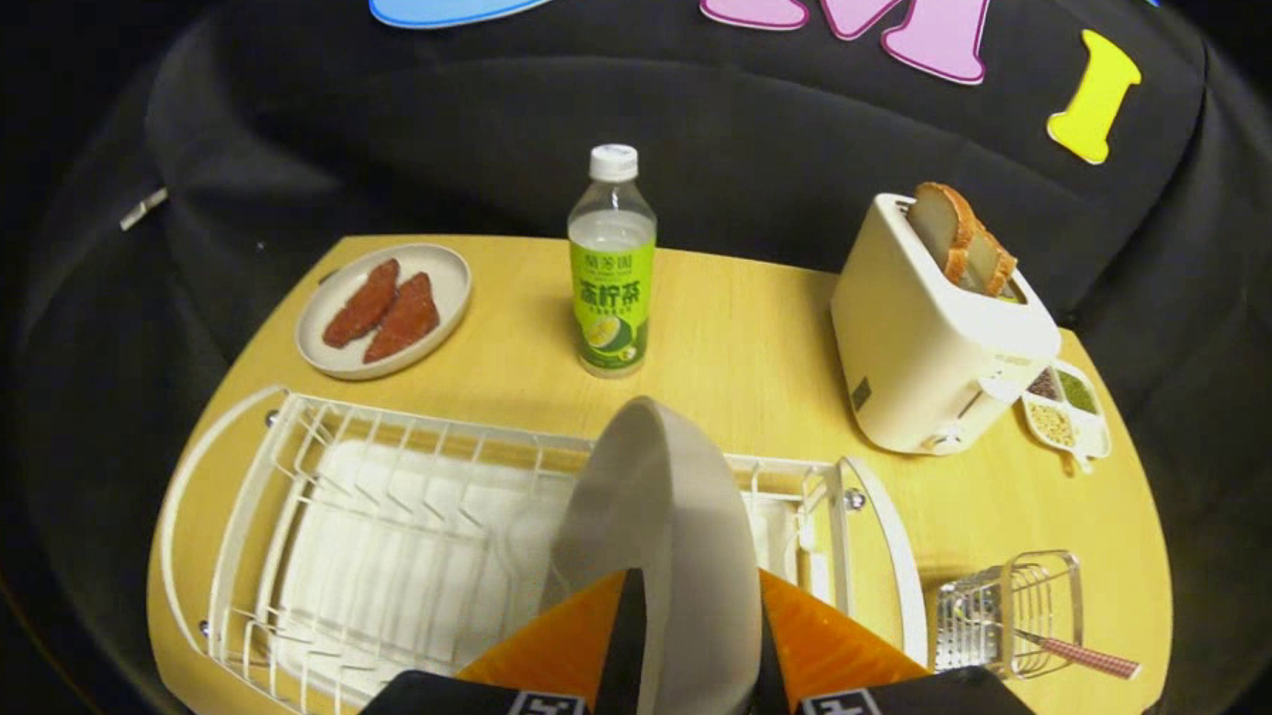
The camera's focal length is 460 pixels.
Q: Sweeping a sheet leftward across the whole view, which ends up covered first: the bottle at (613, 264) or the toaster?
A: The toaster
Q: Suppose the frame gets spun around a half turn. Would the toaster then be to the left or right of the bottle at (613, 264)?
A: Left
